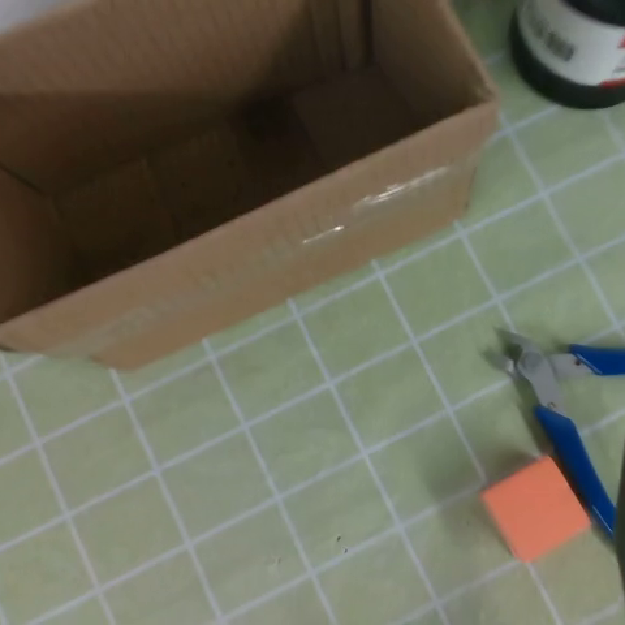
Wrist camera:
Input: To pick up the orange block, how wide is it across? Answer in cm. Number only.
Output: 3.6
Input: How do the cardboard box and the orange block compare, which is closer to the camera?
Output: orange block
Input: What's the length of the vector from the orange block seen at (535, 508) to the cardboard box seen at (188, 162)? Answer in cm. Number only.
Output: 25.1
